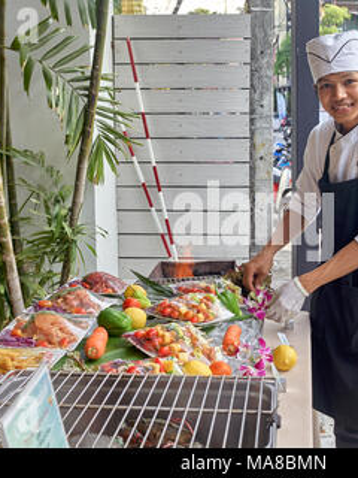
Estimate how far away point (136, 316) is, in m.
2.111
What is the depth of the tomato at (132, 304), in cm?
224.0
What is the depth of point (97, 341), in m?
1.867
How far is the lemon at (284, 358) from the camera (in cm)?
187.1
